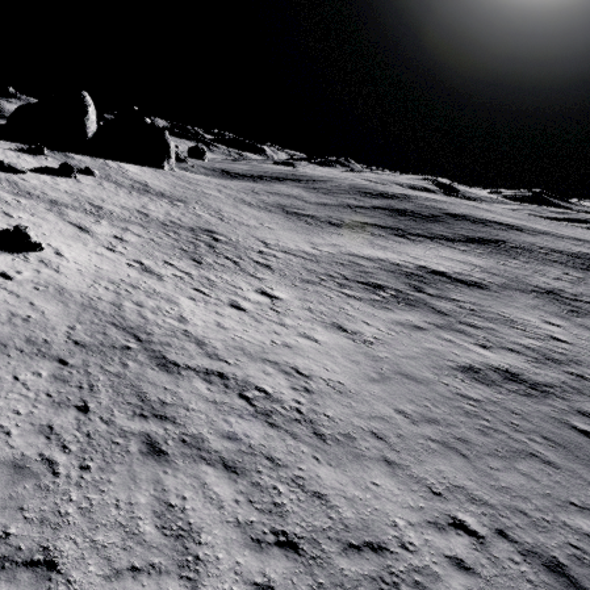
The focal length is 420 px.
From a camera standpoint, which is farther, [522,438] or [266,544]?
[522,438]

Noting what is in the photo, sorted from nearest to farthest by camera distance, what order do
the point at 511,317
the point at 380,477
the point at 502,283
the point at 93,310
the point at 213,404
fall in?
the point at 380,477 → the point at 213,404 → the point at 93,310 → the point at 511,317 → the point at 502,283

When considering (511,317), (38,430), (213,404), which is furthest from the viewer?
(511,317)

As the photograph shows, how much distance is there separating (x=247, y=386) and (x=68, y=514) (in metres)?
6.18

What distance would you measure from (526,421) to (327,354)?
7.54 m

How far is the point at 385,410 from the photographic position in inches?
532

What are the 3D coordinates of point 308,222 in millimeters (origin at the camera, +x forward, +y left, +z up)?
(49047, -1594, 8235)

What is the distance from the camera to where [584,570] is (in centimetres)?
873

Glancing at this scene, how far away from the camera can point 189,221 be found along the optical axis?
36.1 m

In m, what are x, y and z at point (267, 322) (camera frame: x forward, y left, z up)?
(18.43, 1.18, -1.25)

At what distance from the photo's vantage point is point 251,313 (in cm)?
1903

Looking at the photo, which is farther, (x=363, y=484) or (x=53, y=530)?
(x=363, y=484)

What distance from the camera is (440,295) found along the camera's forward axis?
28978 millimetres

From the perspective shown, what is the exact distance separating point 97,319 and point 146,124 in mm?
51822

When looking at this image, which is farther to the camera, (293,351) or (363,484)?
(293,351)

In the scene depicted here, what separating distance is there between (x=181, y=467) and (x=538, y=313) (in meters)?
26.8

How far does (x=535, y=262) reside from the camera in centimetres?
4446

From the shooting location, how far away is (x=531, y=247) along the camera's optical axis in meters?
51.3

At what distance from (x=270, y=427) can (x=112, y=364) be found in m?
4.99

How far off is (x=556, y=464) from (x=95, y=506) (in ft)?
41.3

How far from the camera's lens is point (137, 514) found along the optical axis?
7841 millimetres

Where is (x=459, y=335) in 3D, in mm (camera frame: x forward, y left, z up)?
(21787, -8668, -2186)

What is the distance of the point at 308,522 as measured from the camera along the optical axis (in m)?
8.57
